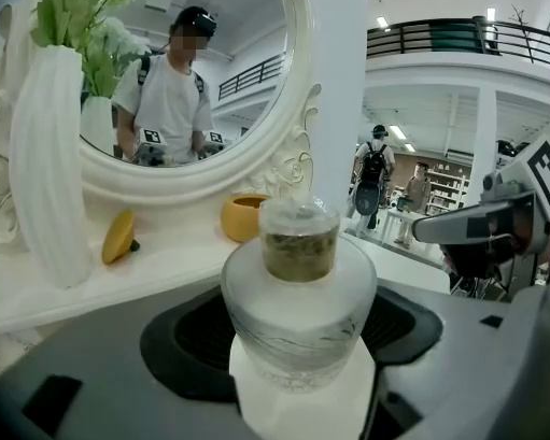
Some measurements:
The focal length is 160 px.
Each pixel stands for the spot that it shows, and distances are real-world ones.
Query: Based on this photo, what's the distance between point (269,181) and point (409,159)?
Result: The distance of point (269,181) from point (409,159) is about 585.1 cm.
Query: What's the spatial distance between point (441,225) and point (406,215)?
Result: Point (441,225) and point (406,215) are 262.4 cm apart.
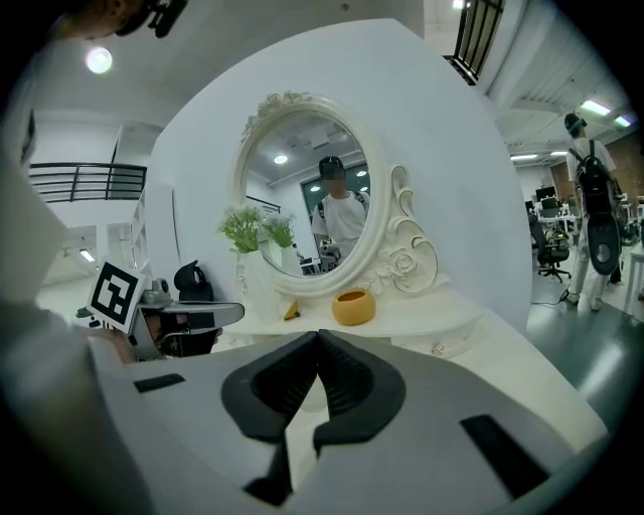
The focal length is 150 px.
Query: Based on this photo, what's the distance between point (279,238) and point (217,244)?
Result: The distance of point (279,238) from point (217,244) is about 39.9 cm.
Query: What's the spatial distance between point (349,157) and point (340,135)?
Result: Point (349,157) and point (340,135) are 8.0 cm apart.
